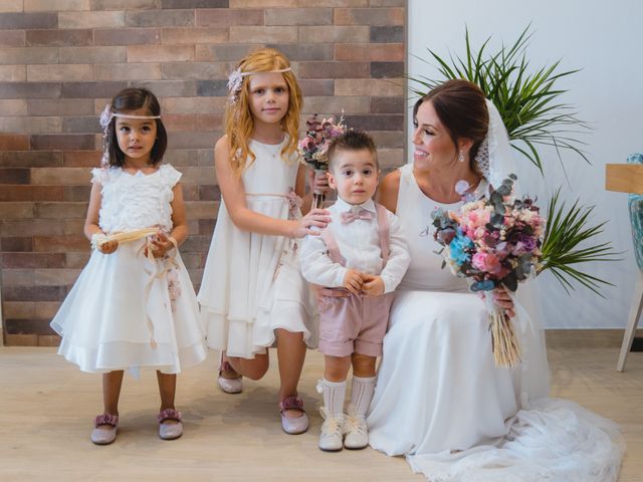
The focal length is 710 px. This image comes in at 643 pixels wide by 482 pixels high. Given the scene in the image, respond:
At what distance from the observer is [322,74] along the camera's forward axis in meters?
3.97

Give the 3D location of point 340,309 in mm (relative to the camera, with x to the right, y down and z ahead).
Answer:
(69, 256, 2635)

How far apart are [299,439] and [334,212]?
886 mm

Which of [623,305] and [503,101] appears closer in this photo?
[503,101]

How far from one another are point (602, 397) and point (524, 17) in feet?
6.80

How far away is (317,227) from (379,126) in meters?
1.49

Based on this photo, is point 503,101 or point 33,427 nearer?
point 33,427

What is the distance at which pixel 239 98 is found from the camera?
293cm

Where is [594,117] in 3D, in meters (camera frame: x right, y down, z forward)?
(1.52, -0.69, 3.97)

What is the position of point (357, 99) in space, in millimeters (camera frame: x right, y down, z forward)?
(200, -791, 3975)

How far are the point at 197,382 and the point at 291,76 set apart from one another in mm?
1539

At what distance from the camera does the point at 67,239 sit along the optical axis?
4.07 m

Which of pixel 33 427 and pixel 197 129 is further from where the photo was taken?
pixel 197 129

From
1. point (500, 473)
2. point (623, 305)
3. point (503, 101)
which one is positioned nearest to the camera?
point (500, 473)

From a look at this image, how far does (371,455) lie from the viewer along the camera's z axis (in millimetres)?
2582

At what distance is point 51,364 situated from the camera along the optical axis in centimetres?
374

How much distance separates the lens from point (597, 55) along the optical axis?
3.93 metres

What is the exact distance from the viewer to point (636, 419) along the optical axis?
2914 mm

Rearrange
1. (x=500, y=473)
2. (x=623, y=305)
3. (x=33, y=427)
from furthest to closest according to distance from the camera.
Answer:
(x=623, y=305) → (x=33, y=427) → (x=500, y=473)

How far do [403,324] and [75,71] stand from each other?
2.51 m

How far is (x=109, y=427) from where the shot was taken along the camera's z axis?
2730 mm

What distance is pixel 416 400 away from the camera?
2516mm

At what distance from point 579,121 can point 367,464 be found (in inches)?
95.3
